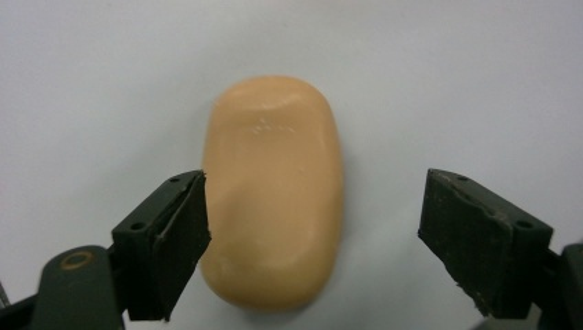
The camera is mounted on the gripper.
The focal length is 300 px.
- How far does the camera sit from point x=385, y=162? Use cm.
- 13.7 cm
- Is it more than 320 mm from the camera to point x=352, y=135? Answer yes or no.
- no
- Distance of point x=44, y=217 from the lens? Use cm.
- 14.1 cm
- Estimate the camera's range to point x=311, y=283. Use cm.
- 11.2 cm
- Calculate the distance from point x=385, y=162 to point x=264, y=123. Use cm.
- 5.8 cm
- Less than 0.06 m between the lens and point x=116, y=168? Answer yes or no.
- no
